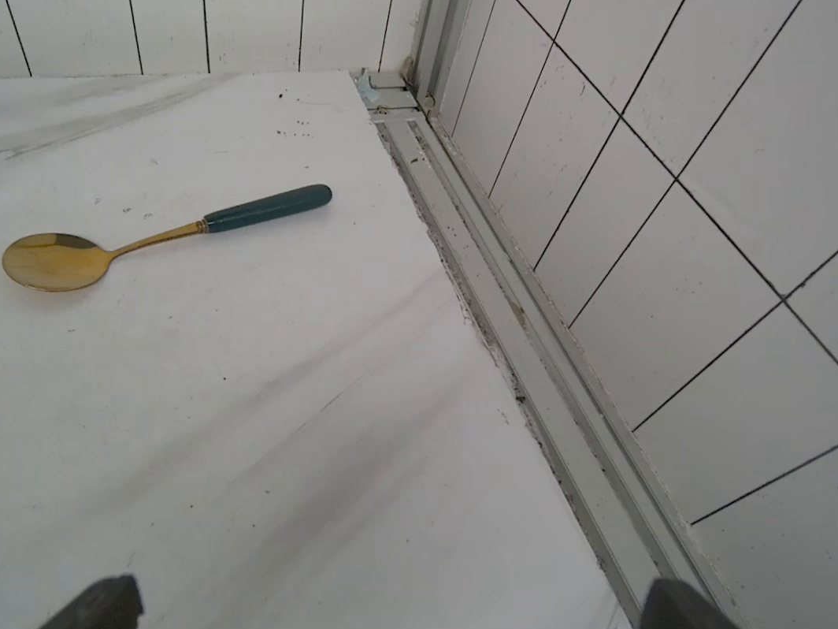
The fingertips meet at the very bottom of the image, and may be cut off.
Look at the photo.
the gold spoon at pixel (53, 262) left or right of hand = left
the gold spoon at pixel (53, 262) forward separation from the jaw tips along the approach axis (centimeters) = 19.9
